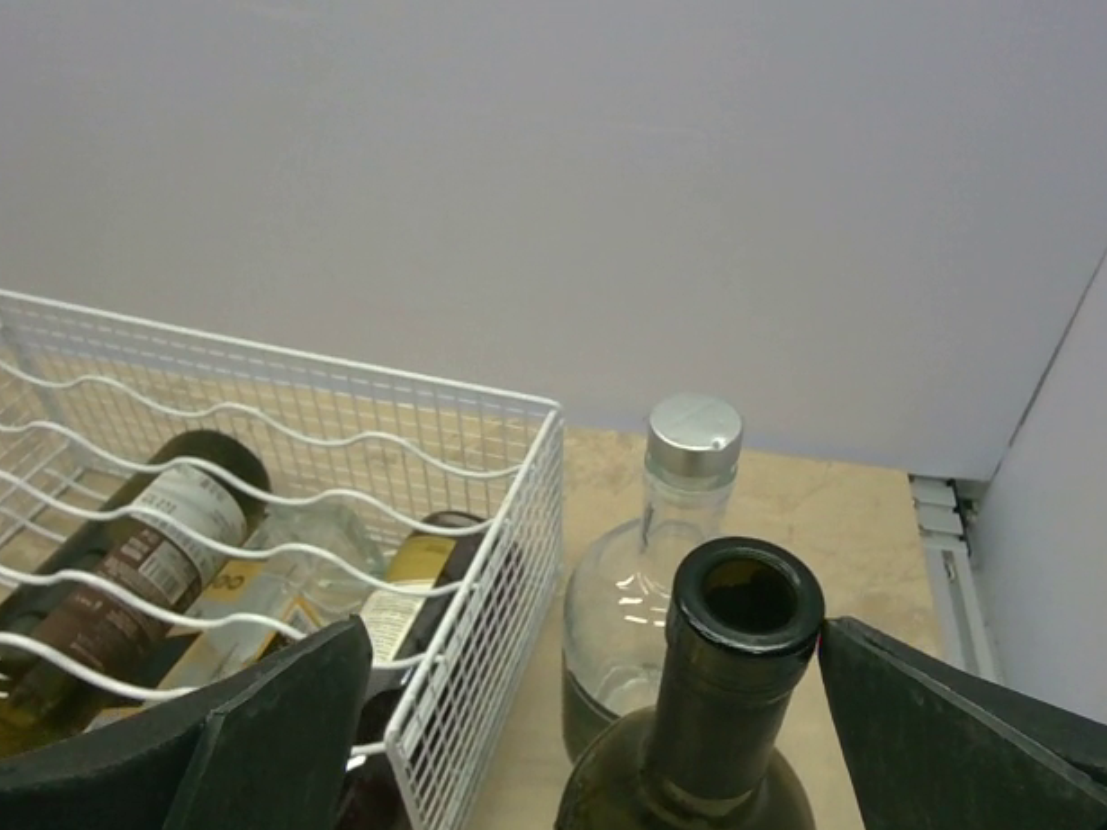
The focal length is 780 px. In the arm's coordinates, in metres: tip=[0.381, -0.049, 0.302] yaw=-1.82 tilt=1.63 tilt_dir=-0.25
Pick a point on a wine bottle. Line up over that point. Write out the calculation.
Wine bottle: pixel (0, 703)
Going straight down, the gripper lands at: (585, 825)
Error right in the image ≈ -0.273 m
Error up in the image ≈ 0.121 m
Image right, in the arm's axes = (cos(yaw), sin(yaw)) = (cos(-1.82), sin(-1.82)) = (-0.247, -0.969)
Image up, in the arm's axes = (-sin(yaw), cos(yaw)) = (0.969, -0.247)
Move = error right × image right + error up × image up = -0.273 × (-0.247, -0.969) + 0.121 × (0.969, -0.247) = (0.185, 0.235) m
Target = tip + move = (0.381, -0.049) + (0.185, 0.235) = (0.566, 0.186) m
Length of the move = √(0.185² + 0.235²) = 0.299 m
Lined up before the move (within 0.02 m)? 0.299 ≥ 0.02, so no
